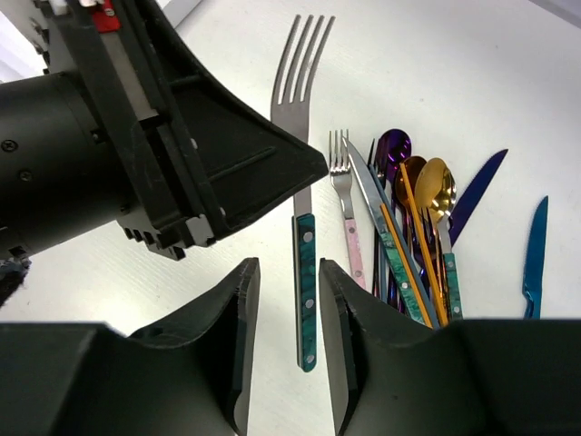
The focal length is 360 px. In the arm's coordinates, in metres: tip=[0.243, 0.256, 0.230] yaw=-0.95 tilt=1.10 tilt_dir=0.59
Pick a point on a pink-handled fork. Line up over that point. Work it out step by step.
Pink-handled fork: pixel (349, 228)
Going straight down, the gripper lands at: (281, 290)
Error right in the picture ≈ 0.073 m
Error up in the picture ≈ 0.064 m
Picture right, in the arm's axes = (cos(yaw), sin(yaw)) = (cos(-0.95), sin(-0.95)) = (0.582, -0.813)
Picture up, in the arm's axes = (-sin(yaw), cos(yaw)) = (0.813, 0.582)
Move = error right × picture right + error up × picture up = 0.073 × (0.582, -0.813) + 0.064 × (0.813, 0.582) = (0.095, -0.022) m
New position = tip + move = (0.243, 0.256) + (0.095, -0.022) = (0.338, 0.234) m
Length of the move = √(0.095² + (-0.022)²) = 0.098 m
Lined up before moving (within 0.02 m)? 0.098 ≥ 0.02, so no
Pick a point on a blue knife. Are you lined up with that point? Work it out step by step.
Blue knife: pixel (536, 245)
Going straight down, the gripper lands at: (281, 290)
Error right in the picture ≈ 0.280 m
Error up in the picture ≈ 0.046 m
Picture right, in the arm's axes = (cos(yaw), sin(yaw)) = (cos(-0.95), sin(-0.95)) = (0.582, -0.813)
Picture up, in the arm's axes = (-sin(yaw), cos(yaw)) = (0.813, 0.582)
Move = error right × picture right + error up × picture up = 0.280 × (0.582, -0.813) + 0.046 × (0.813, 0.582) = (0.200, -0.201) m
New position = tip + move = (0.243, 0.256) + (0.200, -0.201) = (0.443, 0.055) m
Length of the move = √(0.200² + (-0.201)²) = 0.284 m
Lined up (within 0.02 m)? 0.284 ≥ 0.02, so no
